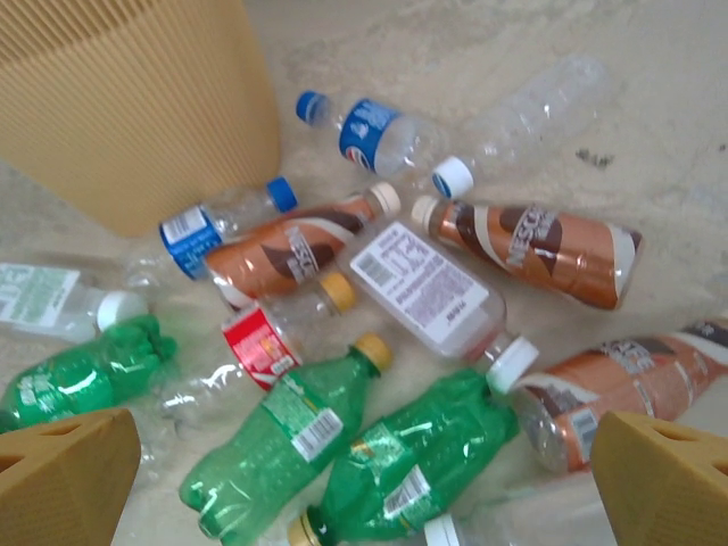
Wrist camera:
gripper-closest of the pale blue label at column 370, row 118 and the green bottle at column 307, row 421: the green bottle
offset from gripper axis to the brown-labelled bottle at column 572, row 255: 0.136 m right, 0.051 m down
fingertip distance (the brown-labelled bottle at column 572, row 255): 0.246 m
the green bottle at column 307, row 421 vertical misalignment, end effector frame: 0.136 m down
